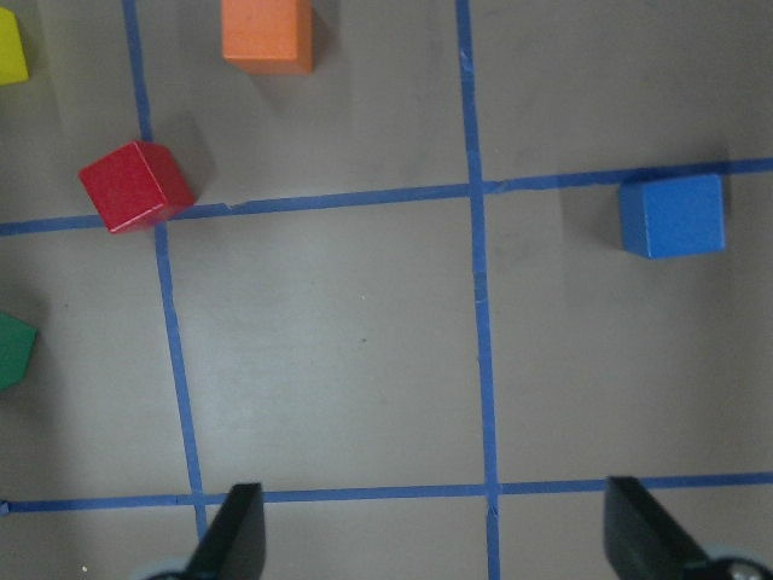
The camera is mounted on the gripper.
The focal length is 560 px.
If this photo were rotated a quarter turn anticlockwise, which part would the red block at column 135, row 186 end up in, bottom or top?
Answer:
bottom
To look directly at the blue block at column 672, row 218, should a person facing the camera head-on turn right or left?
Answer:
left
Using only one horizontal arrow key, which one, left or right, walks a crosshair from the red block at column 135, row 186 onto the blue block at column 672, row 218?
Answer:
right
